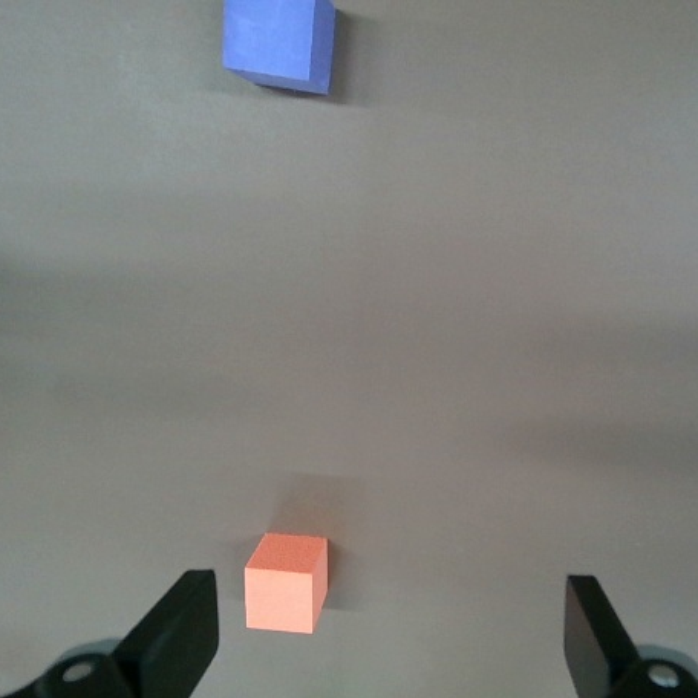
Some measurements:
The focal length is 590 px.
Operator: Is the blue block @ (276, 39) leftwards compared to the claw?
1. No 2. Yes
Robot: 2.
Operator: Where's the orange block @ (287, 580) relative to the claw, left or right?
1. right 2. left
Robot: 2.
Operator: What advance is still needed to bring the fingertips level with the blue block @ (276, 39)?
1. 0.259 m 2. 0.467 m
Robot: 1.
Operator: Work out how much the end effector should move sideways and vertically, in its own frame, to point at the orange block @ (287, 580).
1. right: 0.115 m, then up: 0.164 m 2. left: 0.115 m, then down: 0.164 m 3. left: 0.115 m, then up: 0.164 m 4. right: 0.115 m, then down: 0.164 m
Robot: 2.
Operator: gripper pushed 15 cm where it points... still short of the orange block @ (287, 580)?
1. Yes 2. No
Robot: 1.
